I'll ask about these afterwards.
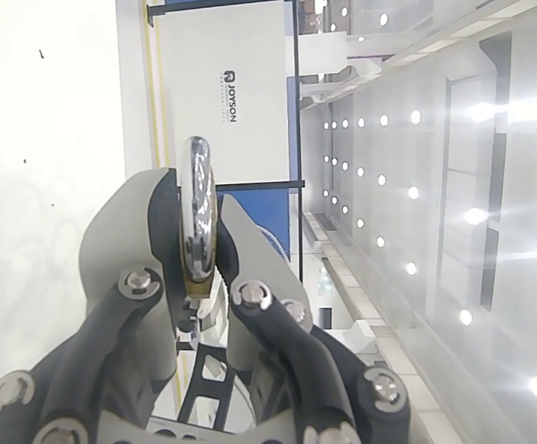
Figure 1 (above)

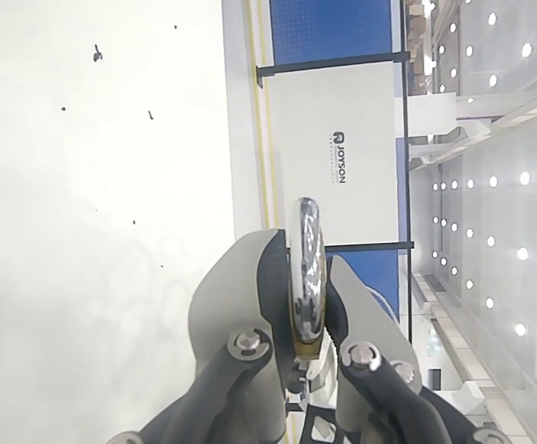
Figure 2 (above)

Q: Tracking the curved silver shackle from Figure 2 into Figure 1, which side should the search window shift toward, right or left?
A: left
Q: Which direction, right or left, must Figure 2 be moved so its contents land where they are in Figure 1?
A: left
